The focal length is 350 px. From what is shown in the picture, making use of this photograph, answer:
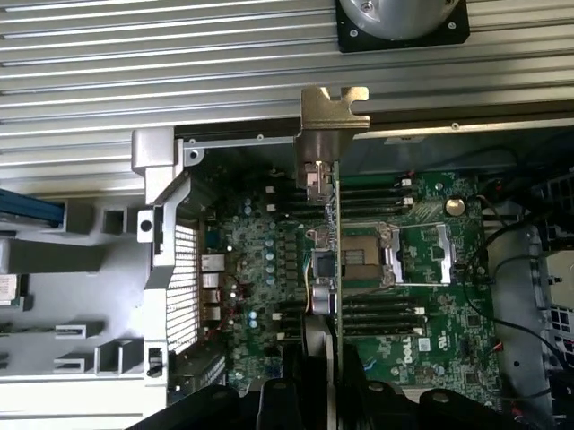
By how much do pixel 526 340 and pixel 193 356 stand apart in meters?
0.35

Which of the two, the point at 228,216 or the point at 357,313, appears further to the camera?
the point at 228,216

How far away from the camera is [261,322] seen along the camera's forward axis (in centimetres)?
38.5

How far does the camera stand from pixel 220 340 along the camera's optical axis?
383 mm

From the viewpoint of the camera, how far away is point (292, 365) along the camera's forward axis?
0.396 feet

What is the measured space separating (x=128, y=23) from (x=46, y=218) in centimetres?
28.2

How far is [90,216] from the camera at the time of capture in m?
0.43

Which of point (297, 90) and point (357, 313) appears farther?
point (297, 90)

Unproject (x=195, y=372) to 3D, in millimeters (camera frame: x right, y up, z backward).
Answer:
(-74, -126, -288)

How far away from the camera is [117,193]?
43.6cm

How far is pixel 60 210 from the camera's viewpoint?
15.33 inches

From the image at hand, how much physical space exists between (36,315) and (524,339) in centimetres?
55.5

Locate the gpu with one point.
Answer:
(336,261)

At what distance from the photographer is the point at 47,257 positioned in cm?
33.1

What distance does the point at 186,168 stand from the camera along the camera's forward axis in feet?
0.86

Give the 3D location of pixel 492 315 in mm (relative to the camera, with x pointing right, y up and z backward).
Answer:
(218, -102, -369)

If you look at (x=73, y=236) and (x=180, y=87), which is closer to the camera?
(x=73, y=236)

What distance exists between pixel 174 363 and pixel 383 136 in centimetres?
22.3
